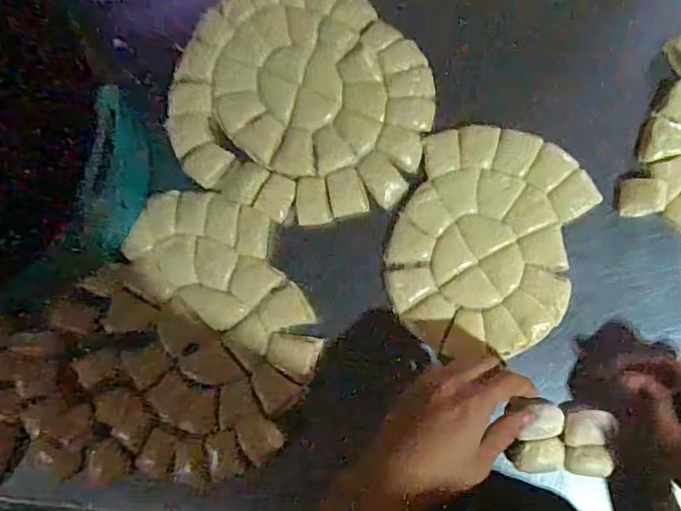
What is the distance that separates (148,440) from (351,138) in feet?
1.092

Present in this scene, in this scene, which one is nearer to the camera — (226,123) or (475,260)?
(475,260)

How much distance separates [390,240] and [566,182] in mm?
171

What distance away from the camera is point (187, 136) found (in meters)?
0.565

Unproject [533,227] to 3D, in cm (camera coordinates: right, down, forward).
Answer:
(17.6, -2.6, 48.0)

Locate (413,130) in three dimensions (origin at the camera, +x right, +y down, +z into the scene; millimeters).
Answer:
(71, -117, 523)

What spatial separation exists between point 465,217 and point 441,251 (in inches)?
1.52

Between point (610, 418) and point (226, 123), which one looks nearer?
point (610, 418)

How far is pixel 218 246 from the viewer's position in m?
0.549

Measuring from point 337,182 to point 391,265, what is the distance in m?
0.095

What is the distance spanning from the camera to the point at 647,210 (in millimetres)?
461

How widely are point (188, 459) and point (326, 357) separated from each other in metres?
0.152

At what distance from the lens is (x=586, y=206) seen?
469 mm

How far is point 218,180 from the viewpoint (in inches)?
21.95

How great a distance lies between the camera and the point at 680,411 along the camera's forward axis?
1.232 feet

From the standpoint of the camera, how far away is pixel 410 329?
0.500 meters

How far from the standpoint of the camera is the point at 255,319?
0.528m

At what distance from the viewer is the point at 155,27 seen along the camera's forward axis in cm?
57.9

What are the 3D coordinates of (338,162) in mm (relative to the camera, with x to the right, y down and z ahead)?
(2, -87, 534)

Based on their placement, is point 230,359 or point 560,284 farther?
point 230,359

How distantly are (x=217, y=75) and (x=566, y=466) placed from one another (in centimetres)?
48.7
